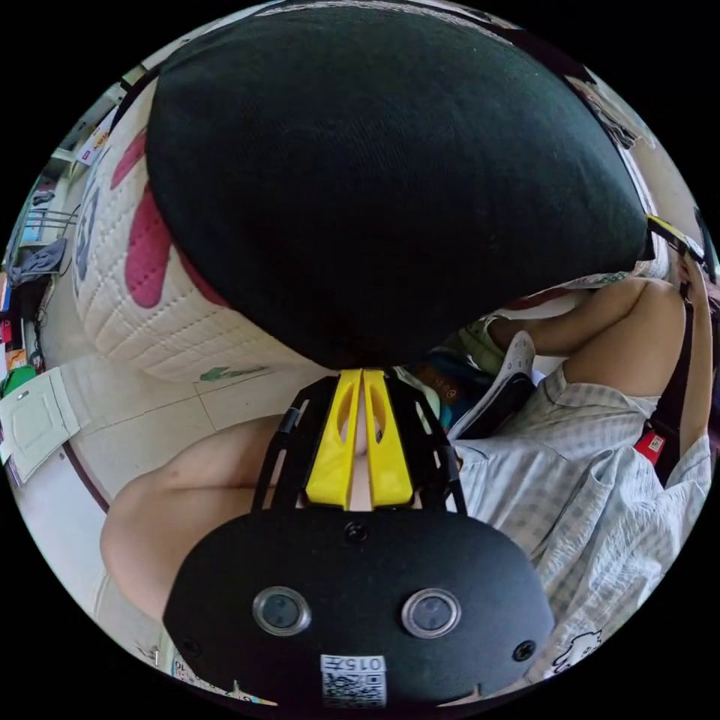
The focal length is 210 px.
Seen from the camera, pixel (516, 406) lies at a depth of 30cm.
